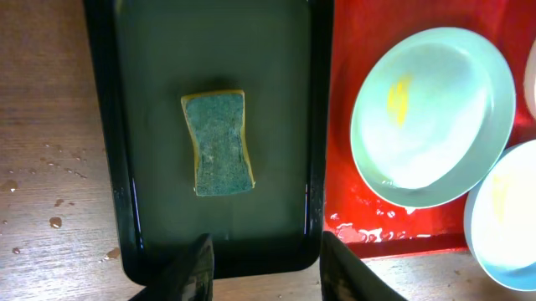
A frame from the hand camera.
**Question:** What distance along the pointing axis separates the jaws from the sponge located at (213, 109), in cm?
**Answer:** 15.6 cm

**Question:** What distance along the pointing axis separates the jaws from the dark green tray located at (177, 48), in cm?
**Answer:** 18.8 cm

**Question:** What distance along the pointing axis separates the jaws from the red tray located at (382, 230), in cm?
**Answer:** 17.8 cm

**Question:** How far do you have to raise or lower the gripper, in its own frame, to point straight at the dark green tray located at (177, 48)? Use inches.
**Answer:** up: 1.9 in

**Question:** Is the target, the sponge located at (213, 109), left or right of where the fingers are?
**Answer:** left

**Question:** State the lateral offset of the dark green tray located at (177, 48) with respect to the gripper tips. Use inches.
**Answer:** left: 3.2 in

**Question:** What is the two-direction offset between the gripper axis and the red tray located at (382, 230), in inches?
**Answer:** right: 5.3 in; down: 6.1 in

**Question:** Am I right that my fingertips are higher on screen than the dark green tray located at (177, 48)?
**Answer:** no

